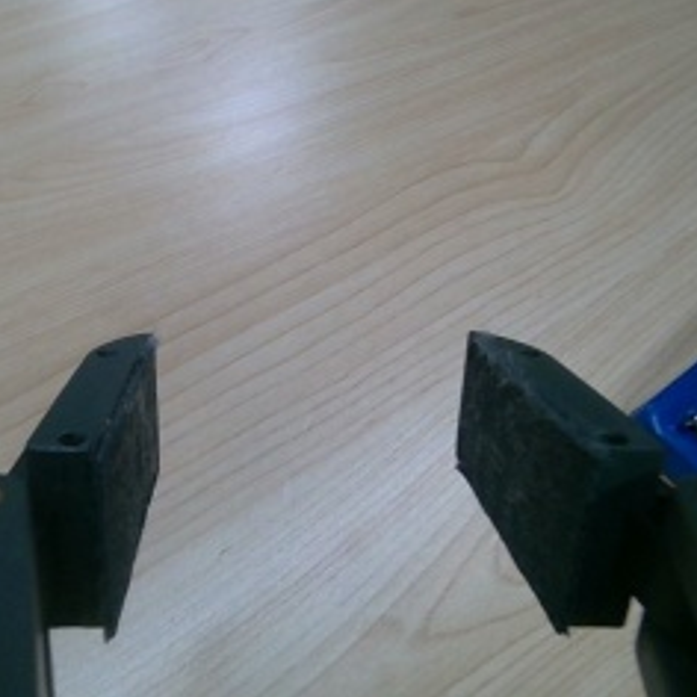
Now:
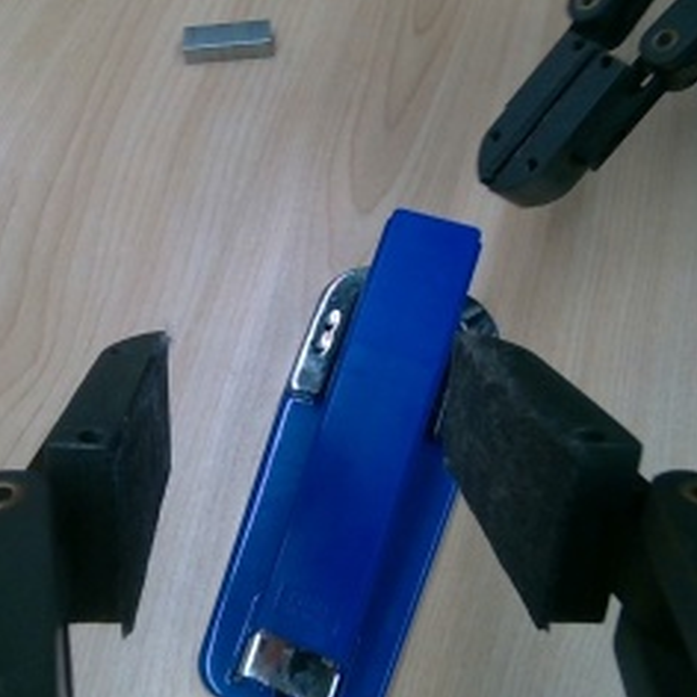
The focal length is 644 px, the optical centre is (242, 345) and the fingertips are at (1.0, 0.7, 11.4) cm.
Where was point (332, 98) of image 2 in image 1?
out of view
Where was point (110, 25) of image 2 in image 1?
[687, 49]
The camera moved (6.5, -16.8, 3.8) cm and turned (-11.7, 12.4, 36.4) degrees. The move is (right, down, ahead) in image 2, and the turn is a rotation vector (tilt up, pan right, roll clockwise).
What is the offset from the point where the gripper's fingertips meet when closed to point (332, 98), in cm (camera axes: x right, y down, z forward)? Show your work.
Match in image 1: out of view, so can't triangulate
Depth by eye ≈ 24.8 cm
Right of the camera = (x - centre x) × depth / focal length = (332 - 242) × 24.8 / 644 = 3.5 cm
Down from the camera = (y - centre y) × depth / focal length = (98 - 345) × 24.8 / 644 = -9.5 cm
Offset = (right, down, depth) - fingertips = (3.5, -9.5, 24.8) - (1.0, 0.7, 11.4) = (2.5, -10.2, 13.4) cm
Would the fingertips close on that exact spot? no
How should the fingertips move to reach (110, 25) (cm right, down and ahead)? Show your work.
Match in image 1: (687, 49)
Lens distortion: small
With the camera's turn undone = (687, 49) rotated by (11.7, -12.4, -36.4) degrees = (257, -276)
Disparity in y = -276 - 25 = -301 px
Pixels from centre = -276 - 345 = -621 px
Depth = (focal length × move down - pixels from centre × move ahead) / disparity = (644 × (-16.8) - (-621) × 3.8) / (-301) = (-10819.2 - (-2359.8)) / (-301) = -8459.4 / (-301) = 28.1 cm
Right of the camera ≈ -5.8 cm
Down from the camera ≈ -14.2 cm
Offset = (right, down, depth) - fingertips = (-5.8, -14.2, 28.1) - (1.0, 0.7, 11.4) = (-6.8, -14.9, 16.7) cm
Would the fingertips close on that exact spot? no
